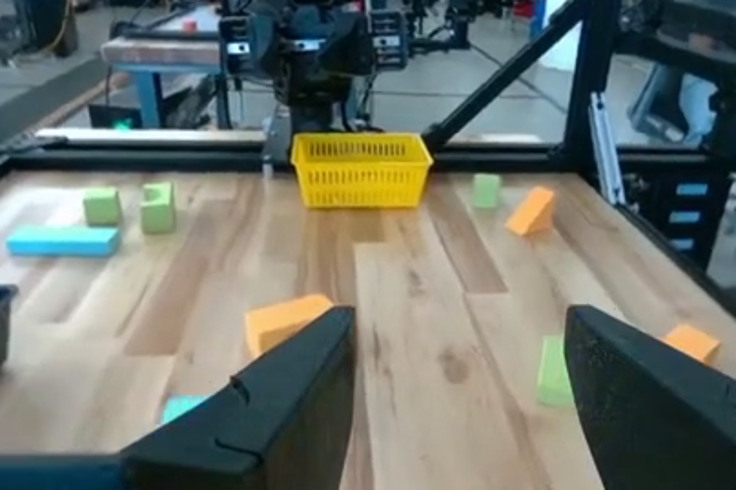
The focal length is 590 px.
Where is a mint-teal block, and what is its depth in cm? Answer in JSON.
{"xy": [40, 243], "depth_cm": 53.7}
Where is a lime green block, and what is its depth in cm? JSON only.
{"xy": [554, 394], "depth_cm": 39.0}
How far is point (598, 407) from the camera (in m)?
0.09
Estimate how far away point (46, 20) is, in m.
4.26
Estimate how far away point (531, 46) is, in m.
0.74
